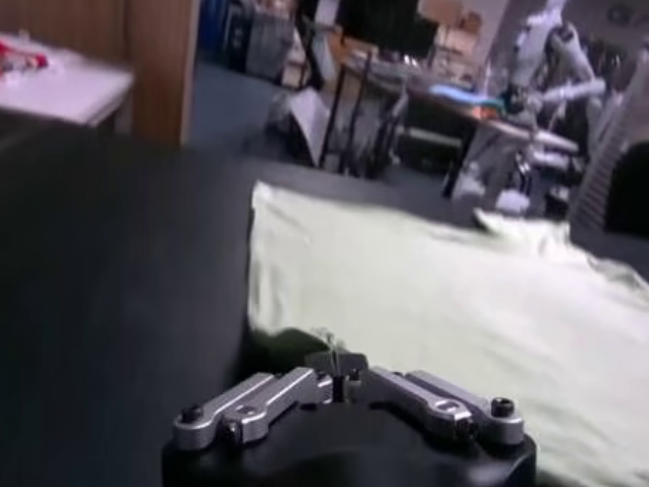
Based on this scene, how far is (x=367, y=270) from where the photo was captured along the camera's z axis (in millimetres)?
494

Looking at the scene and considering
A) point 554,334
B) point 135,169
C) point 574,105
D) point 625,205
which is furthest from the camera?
point 574,105

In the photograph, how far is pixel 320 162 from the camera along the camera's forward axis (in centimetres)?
342.2

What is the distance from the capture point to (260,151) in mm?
3472

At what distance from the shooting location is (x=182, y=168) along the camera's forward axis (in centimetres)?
61.9

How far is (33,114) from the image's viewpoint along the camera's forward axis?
0.661 meters

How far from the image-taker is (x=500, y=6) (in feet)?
22.266

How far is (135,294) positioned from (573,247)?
64.7 centimetres

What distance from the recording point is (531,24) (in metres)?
2.738

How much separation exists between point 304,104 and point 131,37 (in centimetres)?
213.2

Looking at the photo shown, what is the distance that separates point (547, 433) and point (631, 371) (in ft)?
0.563

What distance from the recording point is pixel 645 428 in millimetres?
378

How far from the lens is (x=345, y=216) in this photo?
23.94 inches

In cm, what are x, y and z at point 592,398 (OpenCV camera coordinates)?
(22.8, 13.1, 39.6)

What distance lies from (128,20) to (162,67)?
0.340 m

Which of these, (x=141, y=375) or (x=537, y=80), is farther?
(x=537, y=80)

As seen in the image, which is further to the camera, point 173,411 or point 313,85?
point 313,85

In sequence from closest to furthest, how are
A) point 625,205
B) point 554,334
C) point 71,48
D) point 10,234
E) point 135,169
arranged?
point 10,234 < point 554,334 < point 135,169 < point 625,205 < point 71,48

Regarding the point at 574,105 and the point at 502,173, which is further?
the point at 574,105

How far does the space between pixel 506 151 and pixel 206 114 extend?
111.93 inches

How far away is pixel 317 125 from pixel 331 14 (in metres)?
0.781

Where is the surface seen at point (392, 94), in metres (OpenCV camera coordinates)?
(0.338, -0.742, 2.337)

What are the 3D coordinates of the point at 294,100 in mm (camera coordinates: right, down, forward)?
(-215, -1023, 3336)
